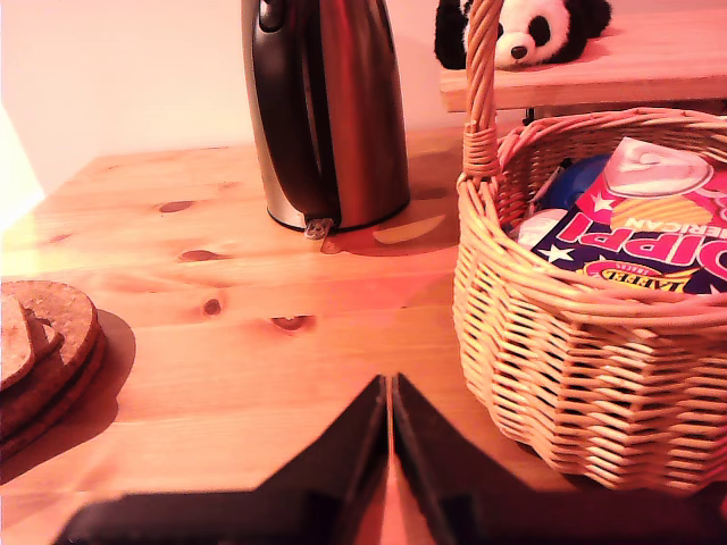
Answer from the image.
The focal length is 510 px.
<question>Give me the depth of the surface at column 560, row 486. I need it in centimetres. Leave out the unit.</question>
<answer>23.1</answer>
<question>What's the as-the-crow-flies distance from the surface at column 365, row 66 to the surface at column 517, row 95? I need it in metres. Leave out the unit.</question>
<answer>0.140</answer>
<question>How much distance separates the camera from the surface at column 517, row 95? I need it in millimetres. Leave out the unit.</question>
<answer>437</answer>
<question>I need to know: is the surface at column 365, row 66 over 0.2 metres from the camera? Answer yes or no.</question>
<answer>Yes</answer>
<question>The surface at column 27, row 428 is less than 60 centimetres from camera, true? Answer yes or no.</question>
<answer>Yes</answer>
